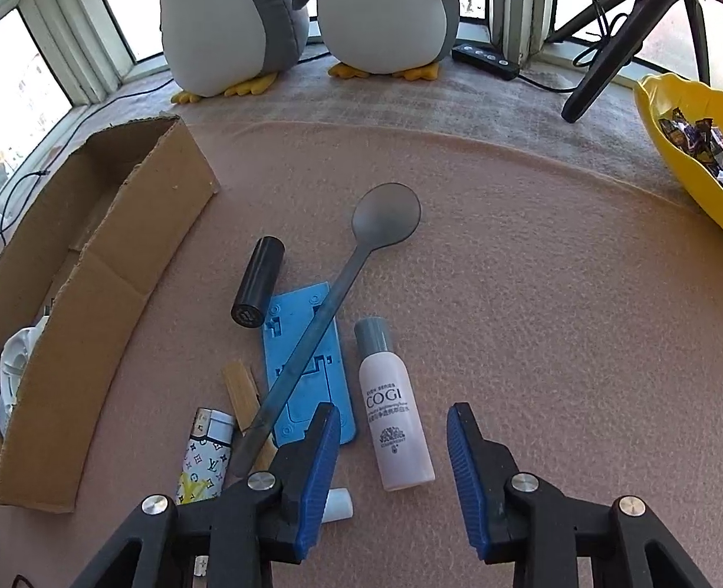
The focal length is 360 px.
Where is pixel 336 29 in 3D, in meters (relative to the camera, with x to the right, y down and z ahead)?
(-0.027, -0.234, 0.261)

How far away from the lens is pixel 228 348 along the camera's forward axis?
179 mm

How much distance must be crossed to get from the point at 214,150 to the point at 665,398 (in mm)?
354

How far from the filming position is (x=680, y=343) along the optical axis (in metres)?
0.133

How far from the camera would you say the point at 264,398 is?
6.35 inches

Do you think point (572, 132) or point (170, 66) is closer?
point (572, 132)

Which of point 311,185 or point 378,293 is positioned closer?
point 378,293

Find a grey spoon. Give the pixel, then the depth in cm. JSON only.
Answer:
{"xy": [344, 284], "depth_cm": 17.1}

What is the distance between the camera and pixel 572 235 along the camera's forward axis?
176 mm

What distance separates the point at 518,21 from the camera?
0.790ft

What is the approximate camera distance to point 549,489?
6.6 centimetres

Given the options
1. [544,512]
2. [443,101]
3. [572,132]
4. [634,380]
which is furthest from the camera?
[443,101]

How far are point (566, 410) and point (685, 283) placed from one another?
115 millimetres

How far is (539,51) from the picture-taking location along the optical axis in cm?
27.4

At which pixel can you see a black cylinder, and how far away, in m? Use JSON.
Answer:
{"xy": [258, 281], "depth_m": 0.168}

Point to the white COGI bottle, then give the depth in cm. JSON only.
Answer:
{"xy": [393, 411], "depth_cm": 13.0}

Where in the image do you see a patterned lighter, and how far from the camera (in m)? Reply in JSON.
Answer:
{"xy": [204, 457], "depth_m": 0.142}

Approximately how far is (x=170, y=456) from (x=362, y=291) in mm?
132

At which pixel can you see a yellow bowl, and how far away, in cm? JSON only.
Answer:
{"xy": [685, 157], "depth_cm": 13.3}

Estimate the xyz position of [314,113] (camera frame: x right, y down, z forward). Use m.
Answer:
(-0.042, -0.153, 0.280)

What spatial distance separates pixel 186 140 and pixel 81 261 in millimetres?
100

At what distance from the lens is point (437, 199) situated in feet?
0.665

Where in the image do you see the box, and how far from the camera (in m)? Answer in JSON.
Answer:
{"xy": [95, 286], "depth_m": 0.158}
